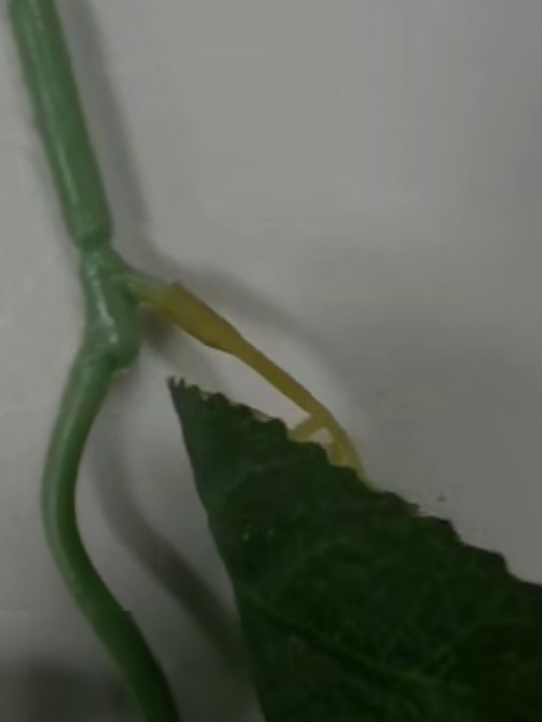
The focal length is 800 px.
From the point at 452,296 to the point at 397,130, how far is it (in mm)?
21

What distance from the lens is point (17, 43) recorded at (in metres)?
0.091

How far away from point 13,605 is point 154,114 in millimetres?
68

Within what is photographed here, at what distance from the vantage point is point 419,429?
0.342 feet

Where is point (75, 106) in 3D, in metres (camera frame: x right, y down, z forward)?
(-0.023, -0.031, 0.093)

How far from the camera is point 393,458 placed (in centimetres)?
10.5

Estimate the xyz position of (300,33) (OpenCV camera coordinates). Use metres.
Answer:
(0.003, -0.039, 0.093)

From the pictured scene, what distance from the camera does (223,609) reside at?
4.26 inches

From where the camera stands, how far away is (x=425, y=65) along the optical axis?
0.095m

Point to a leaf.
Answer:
[413,656]

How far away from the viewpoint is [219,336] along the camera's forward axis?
9.8cm

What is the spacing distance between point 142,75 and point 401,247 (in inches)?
1.48

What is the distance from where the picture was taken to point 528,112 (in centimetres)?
9.7

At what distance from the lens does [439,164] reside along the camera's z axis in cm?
9.7

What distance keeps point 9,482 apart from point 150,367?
25 millimetres
